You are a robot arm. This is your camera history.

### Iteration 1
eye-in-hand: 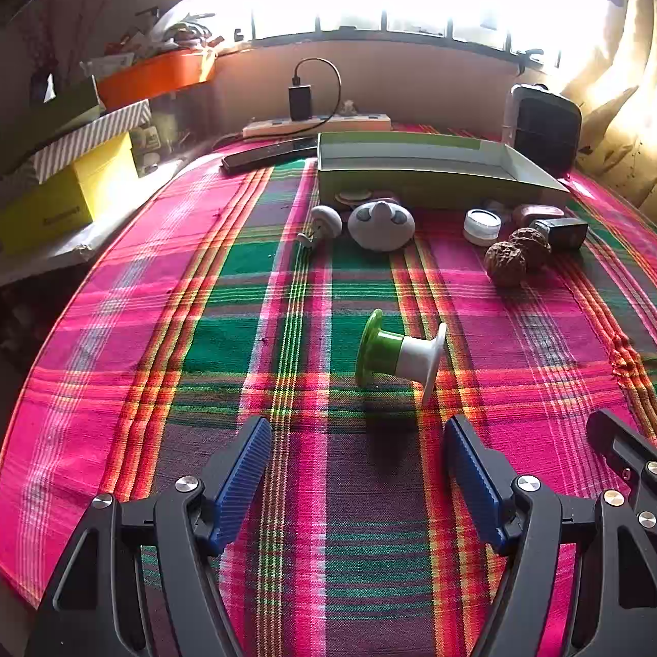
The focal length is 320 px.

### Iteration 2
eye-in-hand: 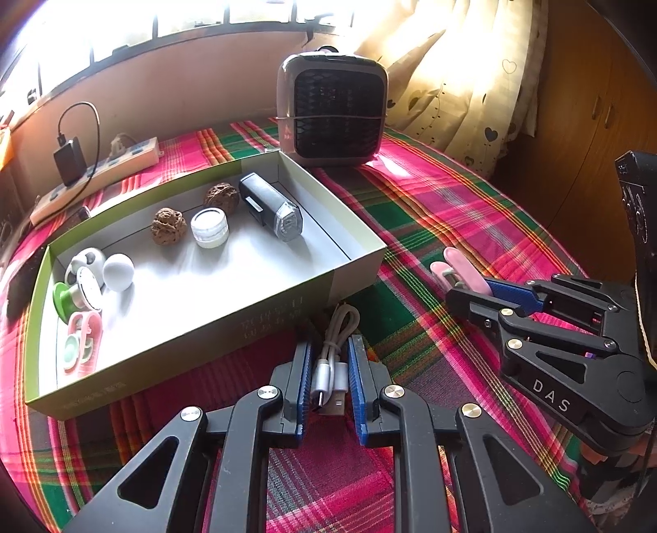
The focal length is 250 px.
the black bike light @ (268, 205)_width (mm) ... 26
